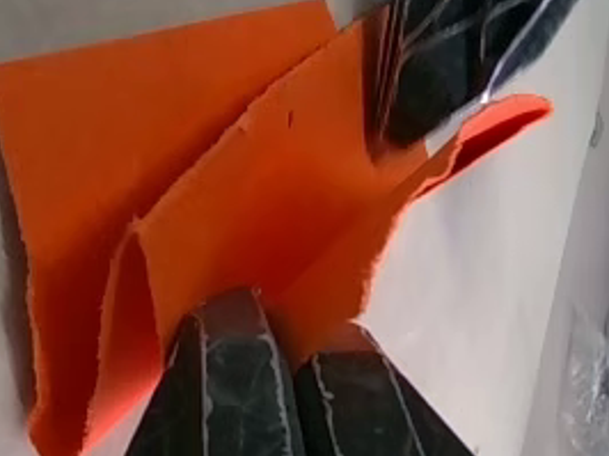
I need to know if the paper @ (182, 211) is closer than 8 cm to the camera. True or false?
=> False.
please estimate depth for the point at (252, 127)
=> 12.7 cm.
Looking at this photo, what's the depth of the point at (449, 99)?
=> 15.9 cm.
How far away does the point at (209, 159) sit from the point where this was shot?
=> 11.6 cm.
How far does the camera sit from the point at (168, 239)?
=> 10.4 cm.
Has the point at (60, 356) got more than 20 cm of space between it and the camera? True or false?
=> False.
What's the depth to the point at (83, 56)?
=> 10.3 cm.
